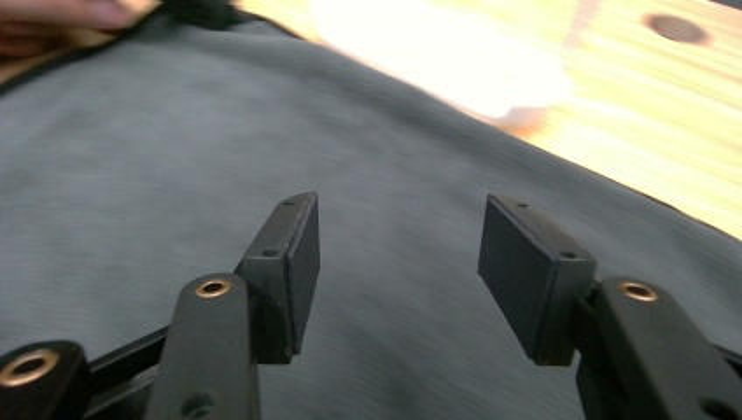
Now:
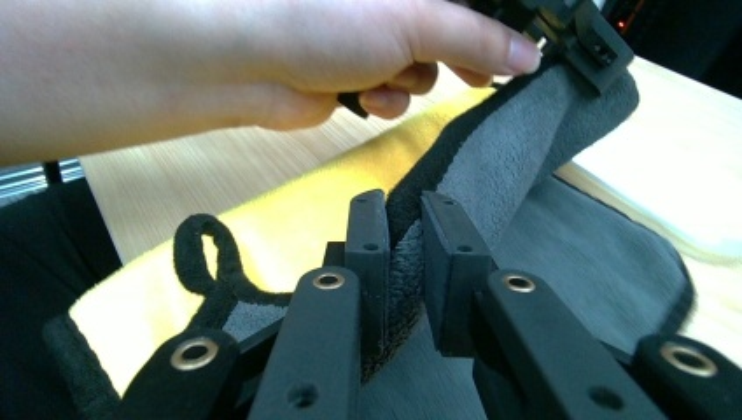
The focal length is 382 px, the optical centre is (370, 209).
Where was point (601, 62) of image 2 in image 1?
moved
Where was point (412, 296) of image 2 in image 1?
moved
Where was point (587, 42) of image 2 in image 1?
moved
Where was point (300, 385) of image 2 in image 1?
on the gripper
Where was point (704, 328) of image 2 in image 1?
hidden
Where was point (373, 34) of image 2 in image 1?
out of view
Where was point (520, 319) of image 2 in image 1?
on the gripper
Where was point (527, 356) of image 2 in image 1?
on the gripper
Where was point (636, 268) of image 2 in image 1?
[430, 167]
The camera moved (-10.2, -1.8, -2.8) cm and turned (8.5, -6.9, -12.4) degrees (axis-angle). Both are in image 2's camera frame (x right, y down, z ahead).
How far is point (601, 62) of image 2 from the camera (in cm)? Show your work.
Match in image 1: it moved, so can't triangulate
Depth by eye ≈ 19.1 cm
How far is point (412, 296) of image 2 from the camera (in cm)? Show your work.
Match in image 1: it moved, so can't triangulate
Depth by eye ≈ 9.9 cm
